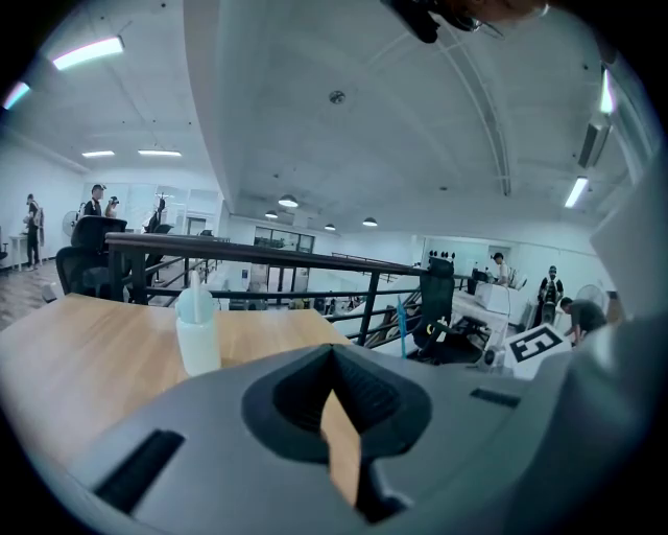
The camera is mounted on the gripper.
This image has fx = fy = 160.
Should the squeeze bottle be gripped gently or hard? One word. Gently
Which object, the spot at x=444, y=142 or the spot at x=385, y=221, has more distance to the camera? The spot at x=385, y=221
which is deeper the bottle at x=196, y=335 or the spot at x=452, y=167 The spot at x=452, y=167
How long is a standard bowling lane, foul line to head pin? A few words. About 18 metres (60 feet)
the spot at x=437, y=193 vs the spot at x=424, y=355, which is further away The spot at x=437, y=193
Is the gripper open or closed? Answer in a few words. It looks open.
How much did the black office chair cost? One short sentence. I can't tell its price from the photo.
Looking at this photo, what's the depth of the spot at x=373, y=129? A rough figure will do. 2.4 meters
